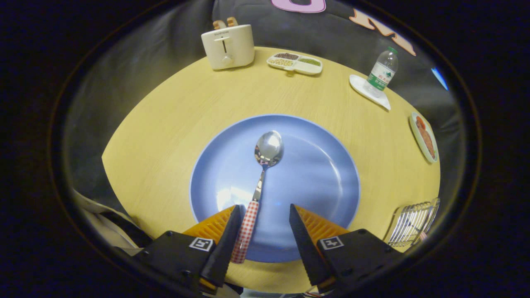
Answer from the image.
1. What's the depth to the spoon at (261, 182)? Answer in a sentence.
I'd say 16.4 centimetres.
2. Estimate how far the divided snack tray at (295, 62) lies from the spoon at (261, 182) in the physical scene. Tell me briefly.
Best guess: 39.7 centimetres.
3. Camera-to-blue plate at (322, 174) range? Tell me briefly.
About 17.0 centimetres.
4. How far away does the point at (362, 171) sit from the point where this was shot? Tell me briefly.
Estimated at 18.1 centimetres.
